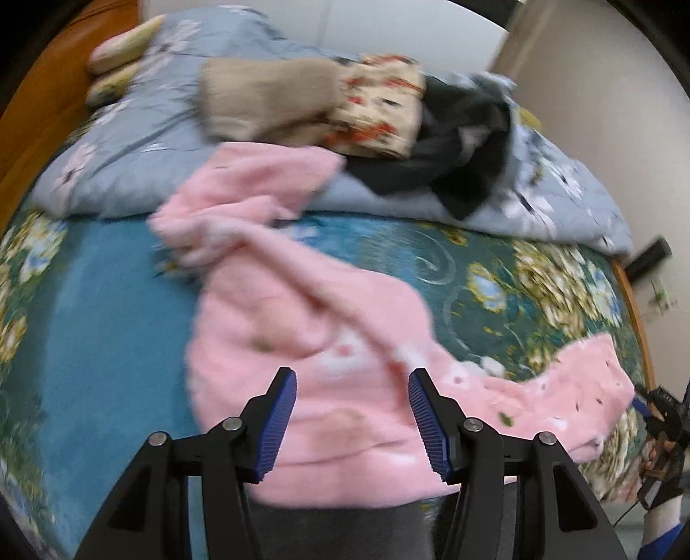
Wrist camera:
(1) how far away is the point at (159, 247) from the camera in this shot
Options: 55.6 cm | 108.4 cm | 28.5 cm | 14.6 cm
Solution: 28.5 cm
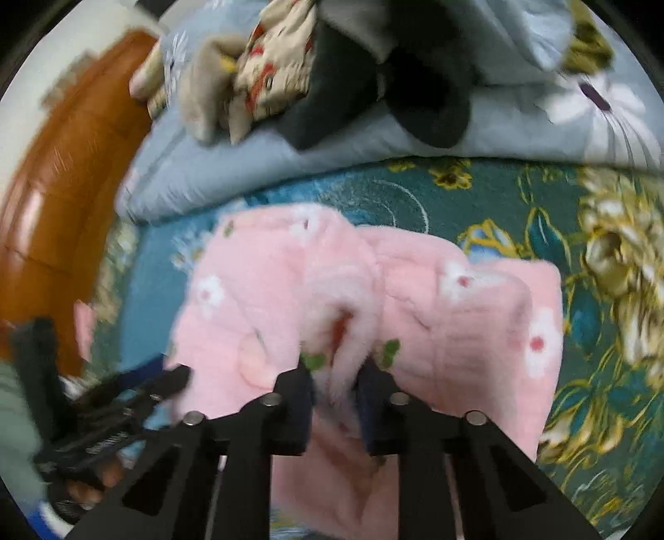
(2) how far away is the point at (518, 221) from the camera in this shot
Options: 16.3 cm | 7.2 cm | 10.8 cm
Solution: 16.3 cm
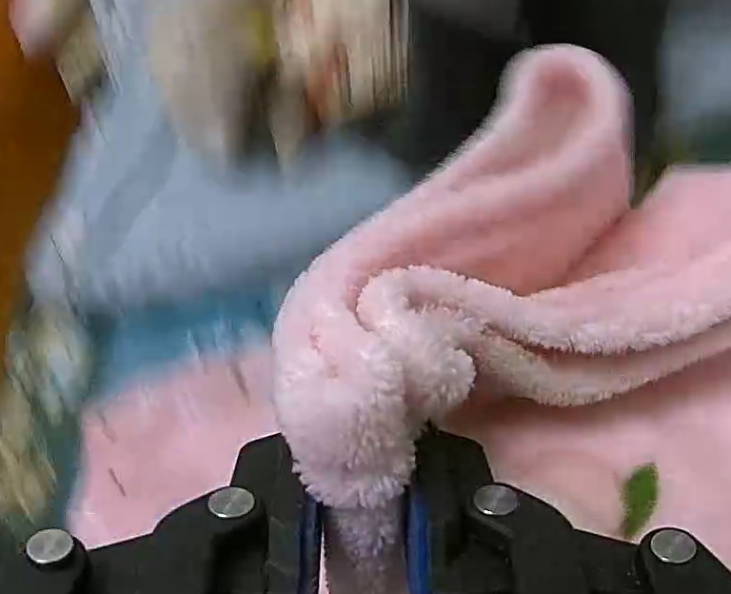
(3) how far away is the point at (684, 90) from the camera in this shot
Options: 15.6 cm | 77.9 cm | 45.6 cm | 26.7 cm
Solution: 26.7 cm
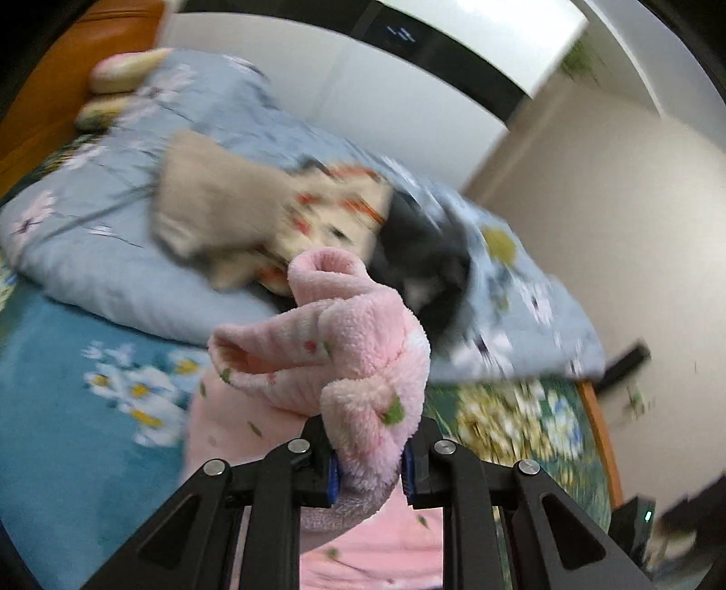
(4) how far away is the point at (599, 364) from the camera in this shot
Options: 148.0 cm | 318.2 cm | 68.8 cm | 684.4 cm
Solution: 68.8 cm
